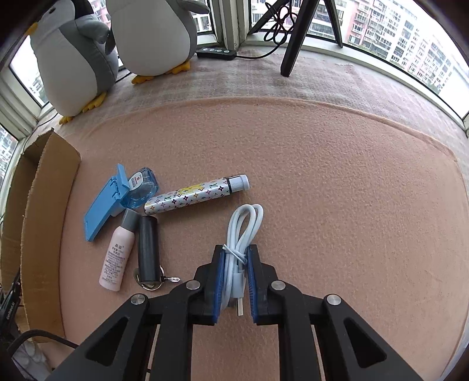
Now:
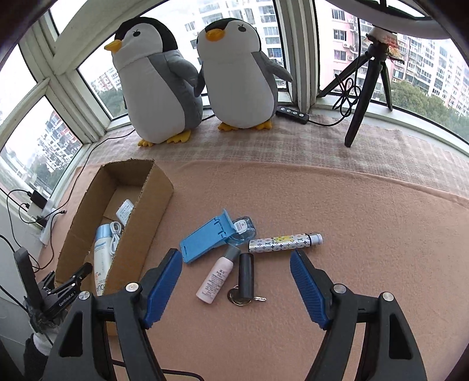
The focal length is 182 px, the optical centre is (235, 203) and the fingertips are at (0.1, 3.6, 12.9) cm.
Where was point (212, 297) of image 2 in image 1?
[115, 282]
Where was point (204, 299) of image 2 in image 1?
[107, 286]
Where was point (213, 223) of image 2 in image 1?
[109, 184]
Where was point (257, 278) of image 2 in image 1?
[166, 249]
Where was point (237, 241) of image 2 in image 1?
[135, 203]
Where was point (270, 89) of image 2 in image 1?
[184, 25]
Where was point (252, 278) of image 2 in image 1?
[155, 250]
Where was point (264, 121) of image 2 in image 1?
[180, 63]
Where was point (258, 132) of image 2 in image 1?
[173, 76]
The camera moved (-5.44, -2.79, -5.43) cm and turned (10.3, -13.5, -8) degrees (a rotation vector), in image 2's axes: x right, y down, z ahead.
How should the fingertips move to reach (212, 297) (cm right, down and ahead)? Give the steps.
Match in image 1: (115, 282)
Lens distortion: too large to triangulate
Depth by eye ≈ 17.7 cm
Right of the camera ≈ -2.5 cm
Down from the camera ≈ 10.1 cm
Offset = (right, down, depth) − fingertips = (-2.5, 10.1, 17.7) − (0.1, 3.6, 12.9) = (-2.6, 6.5, 4.8) cm
Would the fingertips close on that exact spot? no
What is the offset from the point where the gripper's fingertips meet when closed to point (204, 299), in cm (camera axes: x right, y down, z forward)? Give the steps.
Match in image 1: (107, 286)
Lens distortion: too large to triangulate
Depth by eye ≈ 17.3 cm
Right of the camera ≈ -3.3 cm
Down from the camera ≈ 10.2 cm
Offset = (right, down, depth) − fingertips = (-3.3, 10.2, 17.3) − (0.1, 3.6, 12.9) = (-3.4, 6.6, 4.4) cm
Would the fingertips close on that exact spot? no
